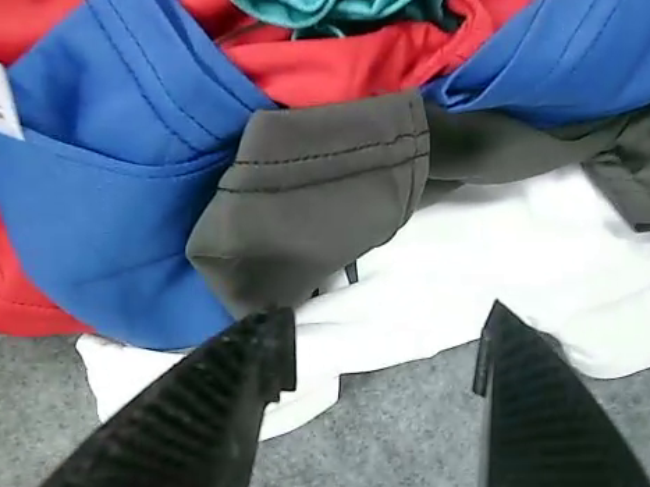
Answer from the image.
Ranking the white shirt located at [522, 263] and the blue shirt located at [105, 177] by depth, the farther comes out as the white shirt.
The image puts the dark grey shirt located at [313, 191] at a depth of 151 mm.
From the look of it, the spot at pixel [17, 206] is 166 mm from the camera.
